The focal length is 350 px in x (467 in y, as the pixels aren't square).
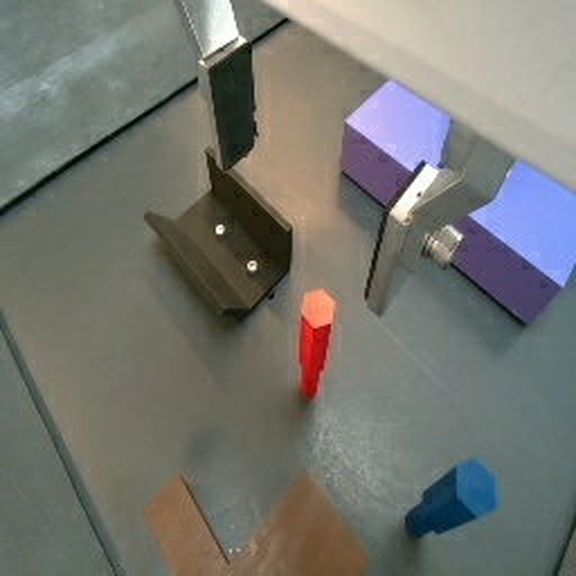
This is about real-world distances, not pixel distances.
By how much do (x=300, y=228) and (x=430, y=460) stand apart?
0.685 feet

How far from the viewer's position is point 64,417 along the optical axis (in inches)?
11.57

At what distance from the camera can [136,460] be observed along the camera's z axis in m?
0.280

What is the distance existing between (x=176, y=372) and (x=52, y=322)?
5.14 inches

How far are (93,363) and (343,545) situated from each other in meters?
0.239

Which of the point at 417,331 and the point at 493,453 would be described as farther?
the point at 417,331

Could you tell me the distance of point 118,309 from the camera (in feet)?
1.112

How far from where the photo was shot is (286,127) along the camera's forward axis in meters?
0.454

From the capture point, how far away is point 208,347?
1.057 ft

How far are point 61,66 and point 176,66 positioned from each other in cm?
13.6

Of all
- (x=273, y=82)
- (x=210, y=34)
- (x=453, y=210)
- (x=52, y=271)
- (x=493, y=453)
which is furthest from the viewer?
(x=273, y=82)

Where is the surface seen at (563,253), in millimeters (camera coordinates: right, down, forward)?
(243, -22, 300)

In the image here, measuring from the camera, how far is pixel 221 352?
32.0 cm

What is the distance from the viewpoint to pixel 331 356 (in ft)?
1.044

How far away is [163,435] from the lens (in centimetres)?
28.8

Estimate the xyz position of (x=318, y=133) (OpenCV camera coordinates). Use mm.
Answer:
(47, -148, 450)

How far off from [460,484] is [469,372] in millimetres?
155

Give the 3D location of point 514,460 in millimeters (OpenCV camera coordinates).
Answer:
(187, 105, 280)

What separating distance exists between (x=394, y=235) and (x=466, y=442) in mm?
235

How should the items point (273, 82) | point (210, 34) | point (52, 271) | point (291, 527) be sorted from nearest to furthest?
point (210, 34), point (291, 527), point (52, 271), point (273, 82)

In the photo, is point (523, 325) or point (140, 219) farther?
point (140, 219)

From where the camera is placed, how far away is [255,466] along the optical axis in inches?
10.95
